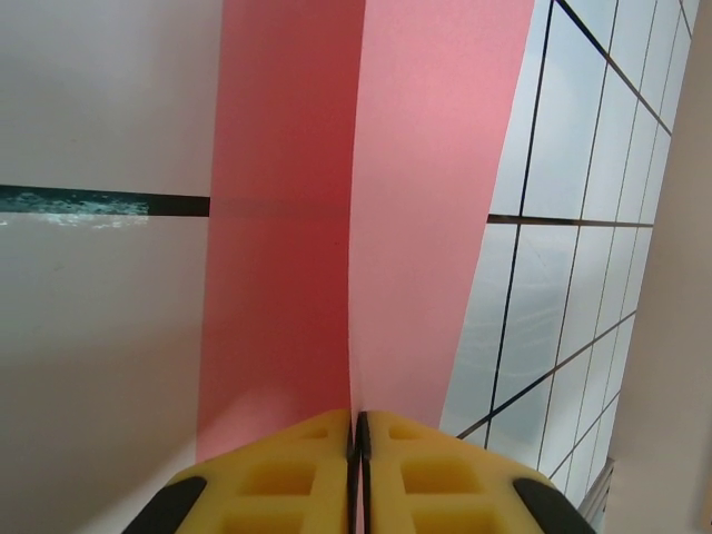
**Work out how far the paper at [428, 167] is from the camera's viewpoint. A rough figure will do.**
0.14 meters

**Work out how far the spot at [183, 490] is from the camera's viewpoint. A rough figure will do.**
0.06 meters

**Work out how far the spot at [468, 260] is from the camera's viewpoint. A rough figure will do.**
0.18 meters

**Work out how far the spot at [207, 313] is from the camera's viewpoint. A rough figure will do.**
0.09 meters

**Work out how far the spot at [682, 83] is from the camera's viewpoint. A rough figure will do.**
0.49 meters

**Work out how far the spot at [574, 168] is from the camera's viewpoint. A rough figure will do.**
0.25 meters

